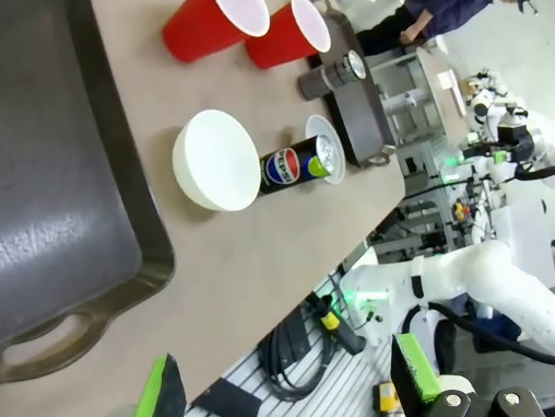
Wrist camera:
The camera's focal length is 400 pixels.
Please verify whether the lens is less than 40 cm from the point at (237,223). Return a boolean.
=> False
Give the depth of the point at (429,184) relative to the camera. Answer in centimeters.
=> 230.4 cm
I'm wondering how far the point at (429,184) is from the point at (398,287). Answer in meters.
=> 1.569 m
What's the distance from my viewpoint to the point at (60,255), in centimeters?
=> 29.3 cm
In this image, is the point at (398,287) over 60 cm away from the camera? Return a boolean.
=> True
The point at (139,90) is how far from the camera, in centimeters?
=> 40.1 cm
